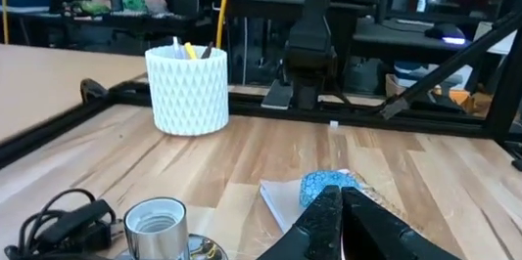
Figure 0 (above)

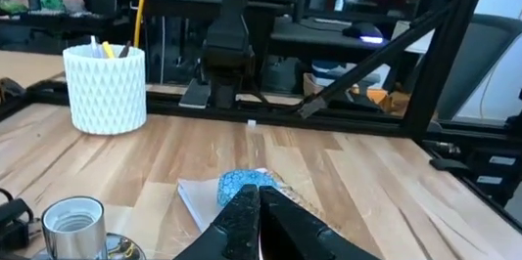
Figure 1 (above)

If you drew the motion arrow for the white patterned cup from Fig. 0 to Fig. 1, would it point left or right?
Left.

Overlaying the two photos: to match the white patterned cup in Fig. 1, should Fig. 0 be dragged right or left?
Left.

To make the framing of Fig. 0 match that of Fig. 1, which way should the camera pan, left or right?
Right.

